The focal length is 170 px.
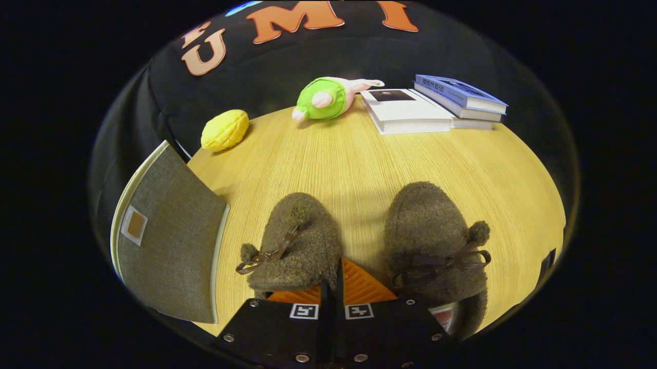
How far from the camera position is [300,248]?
0.392ft

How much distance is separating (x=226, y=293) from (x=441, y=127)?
50.3 cm

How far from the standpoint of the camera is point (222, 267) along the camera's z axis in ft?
0.608

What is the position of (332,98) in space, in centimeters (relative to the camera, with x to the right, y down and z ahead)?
(0.0, -22.0, 29.8)

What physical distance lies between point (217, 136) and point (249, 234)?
358mm

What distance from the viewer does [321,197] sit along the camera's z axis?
23.9 centimetres

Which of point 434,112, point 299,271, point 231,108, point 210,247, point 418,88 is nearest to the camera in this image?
point 299,271

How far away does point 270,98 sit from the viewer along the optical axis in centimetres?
58.6

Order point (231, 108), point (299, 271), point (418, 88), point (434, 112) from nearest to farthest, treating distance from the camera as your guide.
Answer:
point (299, 271) → point (434, 112) → point (418, 88) → point (231, 108)

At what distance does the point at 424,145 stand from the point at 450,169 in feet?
0.241

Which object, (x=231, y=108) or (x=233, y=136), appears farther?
(x=231, y=108)

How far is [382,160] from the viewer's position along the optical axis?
0.260 metres

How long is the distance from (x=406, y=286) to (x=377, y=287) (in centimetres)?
2.3

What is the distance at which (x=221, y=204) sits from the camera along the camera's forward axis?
24.4 centimetres

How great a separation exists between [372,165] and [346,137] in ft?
0.342

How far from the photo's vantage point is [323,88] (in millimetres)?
296

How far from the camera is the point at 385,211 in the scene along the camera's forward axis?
0.203 m

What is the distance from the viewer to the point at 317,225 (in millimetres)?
143

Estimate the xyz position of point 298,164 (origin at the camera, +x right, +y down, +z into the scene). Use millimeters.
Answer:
(-62, -56, 300)

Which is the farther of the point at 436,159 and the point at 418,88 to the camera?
the point at 418,88

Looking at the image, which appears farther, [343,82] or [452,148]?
[343,82]

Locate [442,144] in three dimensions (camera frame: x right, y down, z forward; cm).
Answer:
(20.4, -9.9, 25.4)

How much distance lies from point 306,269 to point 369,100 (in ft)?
1.387
